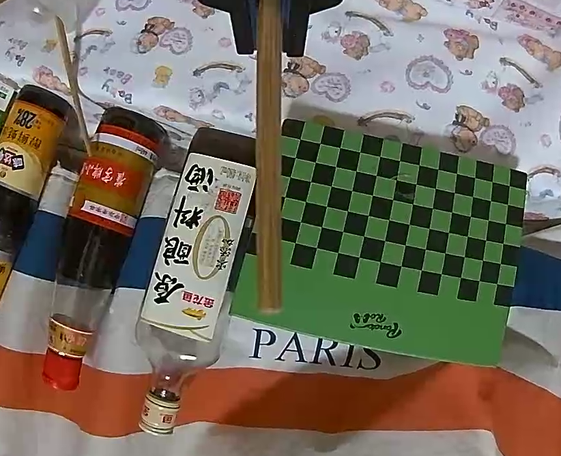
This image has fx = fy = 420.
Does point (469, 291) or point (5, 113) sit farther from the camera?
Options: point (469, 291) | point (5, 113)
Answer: point (5, 113)
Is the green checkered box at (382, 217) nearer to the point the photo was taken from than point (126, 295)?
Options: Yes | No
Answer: Yes
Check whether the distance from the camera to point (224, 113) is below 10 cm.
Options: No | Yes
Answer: No
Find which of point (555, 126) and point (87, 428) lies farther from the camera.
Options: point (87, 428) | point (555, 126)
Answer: point (87, 428)
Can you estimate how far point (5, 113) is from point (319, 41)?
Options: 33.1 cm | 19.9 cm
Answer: 33.1 cm
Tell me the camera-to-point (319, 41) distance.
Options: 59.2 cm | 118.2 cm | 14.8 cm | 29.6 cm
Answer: 29.6 cm
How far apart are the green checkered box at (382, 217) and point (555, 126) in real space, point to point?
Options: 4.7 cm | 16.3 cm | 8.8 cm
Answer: 16.3 cm
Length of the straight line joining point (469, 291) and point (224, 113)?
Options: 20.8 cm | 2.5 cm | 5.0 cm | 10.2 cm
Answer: 20.8 cm
